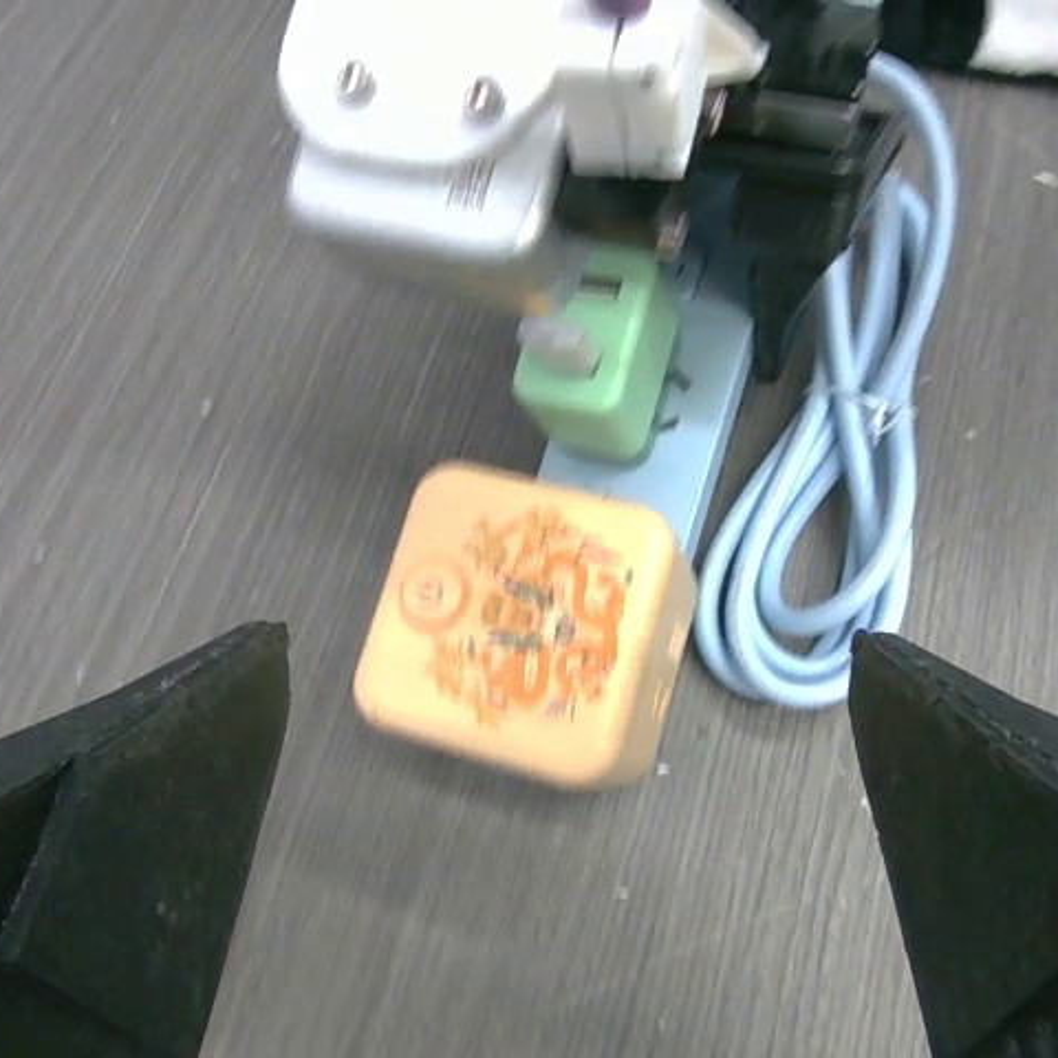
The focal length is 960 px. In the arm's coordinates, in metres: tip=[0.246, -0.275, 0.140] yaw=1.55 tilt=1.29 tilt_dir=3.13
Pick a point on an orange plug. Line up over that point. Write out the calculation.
Orange plug: at (525, 622)
Where the gripper would land: (576, 691)
Error right in the picture ≈ -0.009 m
Error up in the picture ≈ 0.013 m
Picture right, in the arm's axes = (cos(yaw), sin(yaw)) = (cos(1.55), sin(1.55)) = (0.021, 1.000)
Picture up, in the arm's axes = (-sin(yaw), cos(yaw)) = (-1.000, 0.021)
Move = error right * picture right + error up * picture up = -0.009 * (0.021, 1.000) + 0.013 * (-1.000, 0.021) = (-0.013, -0.009) m
New position = tip + move = (0.246, -0.275) + (-0.013, -0.009) = (0.233, -0.284) m
Length of the move = sqrt((-0.013)^2 + (-0.009)^2) = 0.016 m
Lined up already (within 0.02 m)? 0.016 < 0.02, so yes
